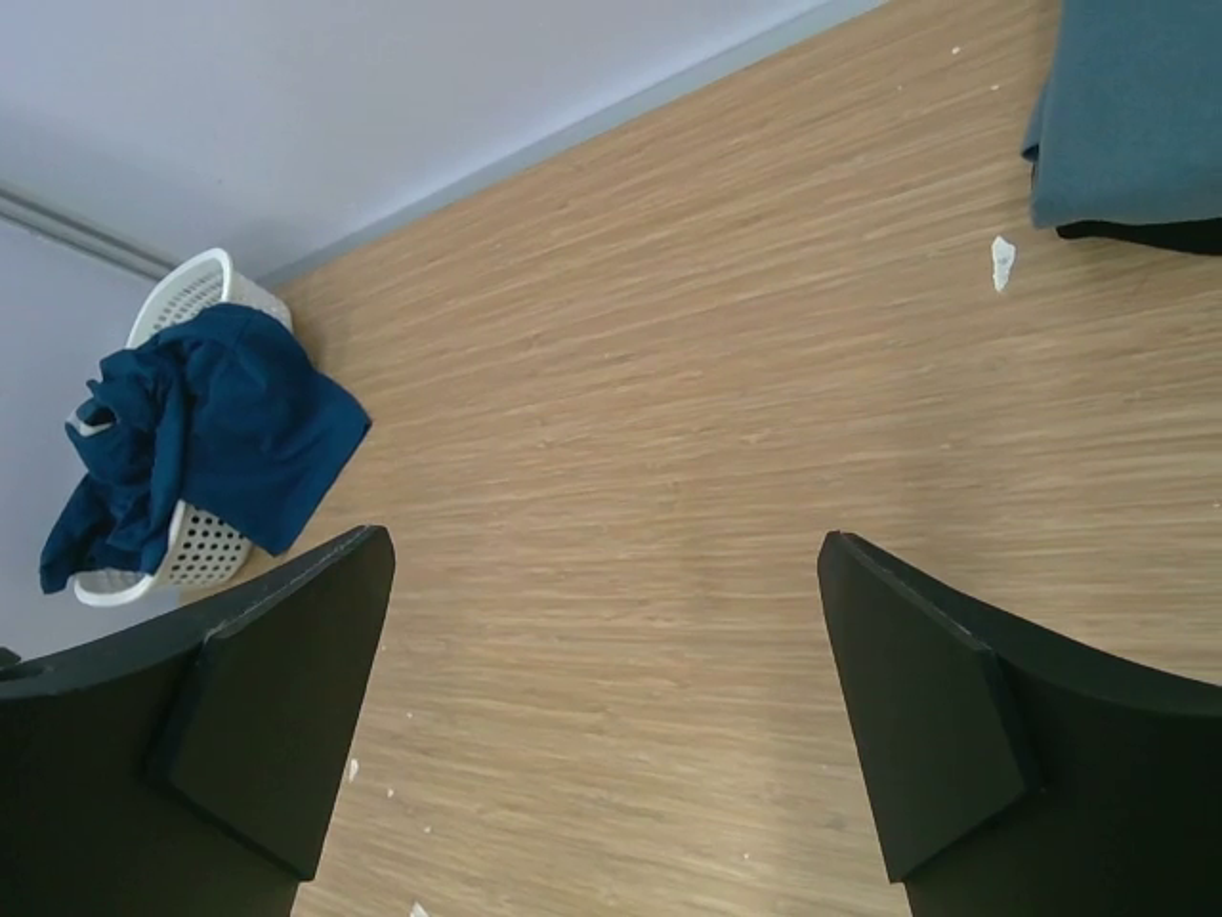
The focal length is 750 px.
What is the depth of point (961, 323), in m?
0.363
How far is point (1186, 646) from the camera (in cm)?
27.9
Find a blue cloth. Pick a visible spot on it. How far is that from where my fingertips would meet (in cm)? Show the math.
Where the fingertips would meet: pixel (599, 548), depth ≈ 14.9 cm
Blue cloth: pixel (218, 419), depth ≈ 64.2 cm
Forward = object depth − fingertip depth = 64.2 − 14.9 = 49.3 cm
Right of the fingertips ≈ -33.9 cm
Down from the fingertips ≈ -5.1 cm
Distance = √(forward² + right² + down²) = √(49.3² + (-33.9)² + (-5.1)²) = 60.0 cm
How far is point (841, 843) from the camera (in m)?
0.334
